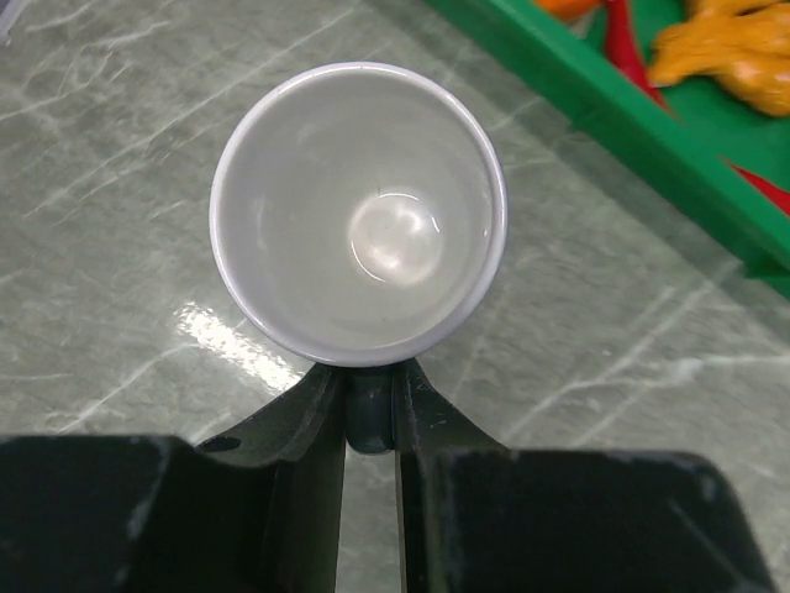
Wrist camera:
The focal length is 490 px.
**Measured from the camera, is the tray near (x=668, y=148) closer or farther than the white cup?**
farther

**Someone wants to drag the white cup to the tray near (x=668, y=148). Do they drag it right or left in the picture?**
right

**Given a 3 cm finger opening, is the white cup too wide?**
Yes.

